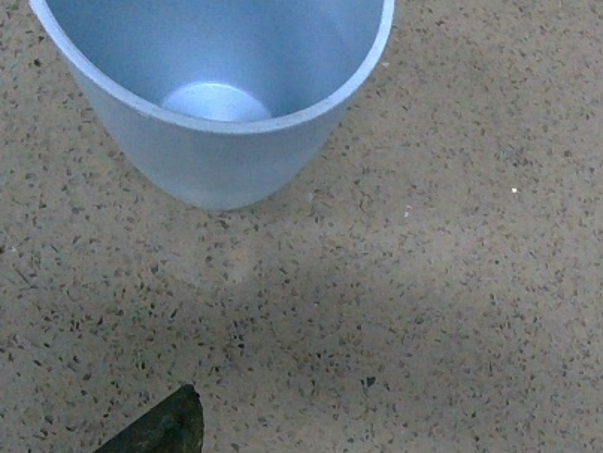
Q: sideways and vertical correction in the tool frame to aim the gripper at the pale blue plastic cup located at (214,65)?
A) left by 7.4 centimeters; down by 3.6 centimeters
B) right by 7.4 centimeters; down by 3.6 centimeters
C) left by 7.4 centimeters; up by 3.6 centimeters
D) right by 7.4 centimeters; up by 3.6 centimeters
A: C
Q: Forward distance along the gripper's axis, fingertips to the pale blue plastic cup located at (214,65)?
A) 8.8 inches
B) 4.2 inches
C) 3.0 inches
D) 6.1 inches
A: D
